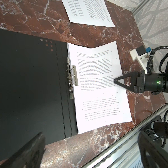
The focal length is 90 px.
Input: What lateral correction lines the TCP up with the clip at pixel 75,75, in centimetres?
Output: left 4.9 centimetres
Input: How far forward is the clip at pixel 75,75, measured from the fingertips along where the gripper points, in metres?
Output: approx. 0.235 metres
